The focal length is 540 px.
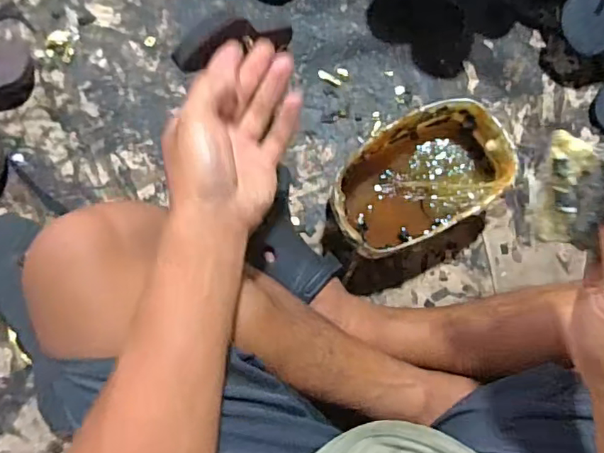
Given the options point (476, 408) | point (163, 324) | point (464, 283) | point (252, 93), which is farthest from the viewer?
point (464, 283)

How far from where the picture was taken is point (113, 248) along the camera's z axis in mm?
412

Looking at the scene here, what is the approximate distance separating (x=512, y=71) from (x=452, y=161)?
14.8 cm

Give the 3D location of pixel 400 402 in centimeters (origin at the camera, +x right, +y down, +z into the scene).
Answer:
(9.9, 17.6, 52.1)

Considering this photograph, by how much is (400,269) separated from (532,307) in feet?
0.60

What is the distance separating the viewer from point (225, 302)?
383 millimetres

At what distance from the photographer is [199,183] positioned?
14.56 inches

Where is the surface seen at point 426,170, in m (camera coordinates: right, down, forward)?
(0.150, -0.066, 0.634)

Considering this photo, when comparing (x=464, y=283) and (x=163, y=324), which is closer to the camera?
(x=163, y=324)

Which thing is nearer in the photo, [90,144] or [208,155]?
[208,155]

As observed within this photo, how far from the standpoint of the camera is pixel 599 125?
637mm

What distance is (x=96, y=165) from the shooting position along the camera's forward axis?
2.209 feet

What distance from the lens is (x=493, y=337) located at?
1.633 ft

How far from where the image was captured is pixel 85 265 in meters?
0.40

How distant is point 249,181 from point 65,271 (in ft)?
0.46

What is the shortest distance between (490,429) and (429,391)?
0.241 ft

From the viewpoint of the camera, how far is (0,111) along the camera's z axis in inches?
26.93

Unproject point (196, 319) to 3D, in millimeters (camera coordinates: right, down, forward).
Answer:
(-69, 63, 370)

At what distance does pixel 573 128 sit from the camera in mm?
653

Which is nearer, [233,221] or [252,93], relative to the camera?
[233,221]

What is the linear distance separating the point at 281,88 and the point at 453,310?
28.8cm

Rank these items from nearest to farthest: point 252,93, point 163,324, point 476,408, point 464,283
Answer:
point 163,324 → point 252,93 → point 476,408 → point 464,283

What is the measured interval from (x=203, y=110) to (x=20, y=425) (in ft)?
1.57
